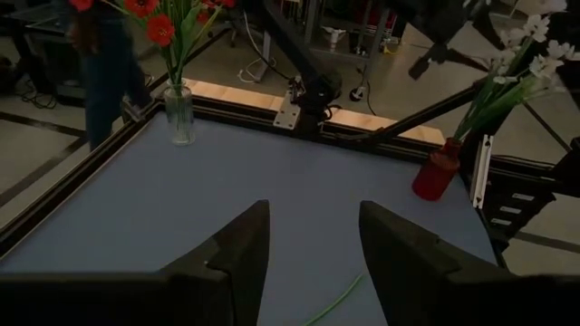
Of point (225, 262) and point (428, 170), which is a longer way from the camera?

Point (428, 170)

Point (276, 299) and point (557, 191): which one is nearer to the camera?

Point (276, 299)

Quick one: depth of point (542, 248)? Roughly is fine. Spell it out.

One hundred sixty-three centimetres

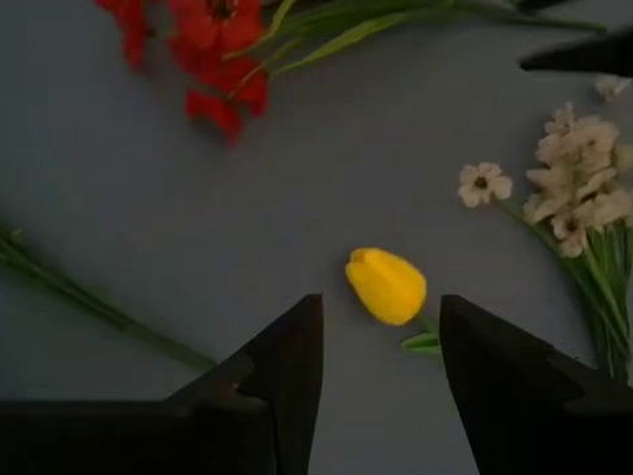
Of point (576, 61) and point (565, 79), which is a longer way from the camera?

Point (565, 79)

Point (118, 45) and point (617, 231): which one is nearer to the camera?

Point (118, 45)

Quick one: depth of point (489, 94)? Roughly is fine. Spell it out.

Thirty centimetres

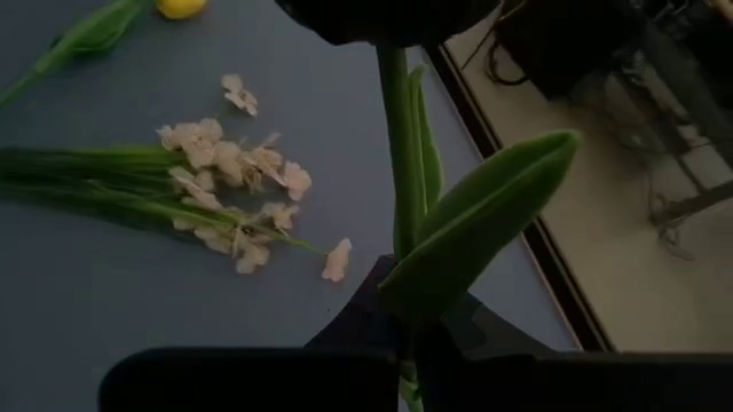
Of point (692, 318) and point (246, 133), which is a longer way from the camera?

Point (692, 318)

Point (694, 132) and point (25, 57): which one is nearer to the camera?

Point (25, 57)

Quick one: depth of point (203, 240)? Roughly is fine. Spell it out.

Twenty-five centimetres

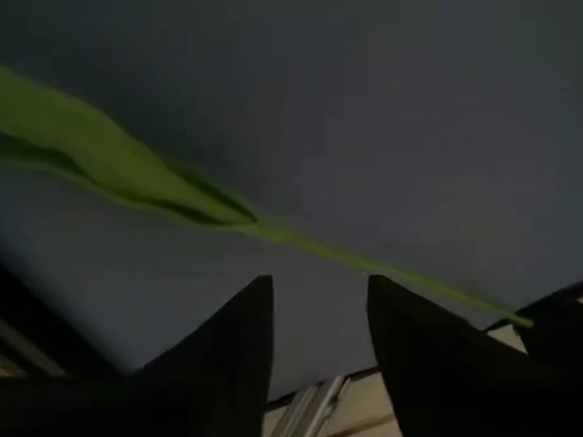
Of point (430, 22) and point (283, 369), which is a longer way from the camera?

Point (283, 369)

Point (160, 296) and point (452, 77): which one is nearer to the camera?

Point (452, 77)

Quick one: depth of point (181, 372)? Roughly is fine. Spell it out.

Six centimetres

